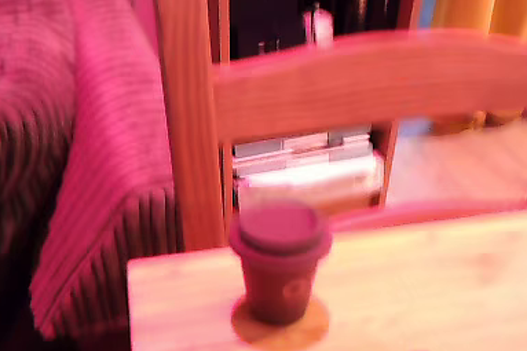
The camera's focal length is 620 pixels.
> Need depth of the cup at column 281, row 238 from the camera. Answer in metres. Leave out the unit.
0.210
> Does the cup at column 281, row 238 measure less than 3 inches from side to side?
yes
